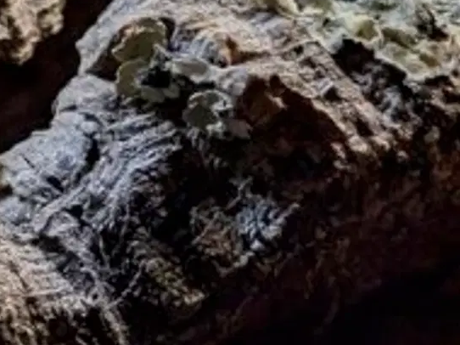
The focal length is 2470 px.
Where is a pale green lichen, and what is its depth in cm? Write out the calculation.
Pixel: (175, 79)
Edges: (115, 36), (249, 133)
Span in pixels = sqrt((249 - 115)^2 + (133 - 36)^2) = 165 px
True span: about 1.8 cm
Distance from the camera = focal length * true span / span in pixels = 2470 * 1.8 / 165 = 26.9 cm
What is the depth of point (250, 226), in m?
0.267
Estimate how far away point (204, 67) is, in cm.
26.7
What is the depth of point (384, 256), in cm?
28.2
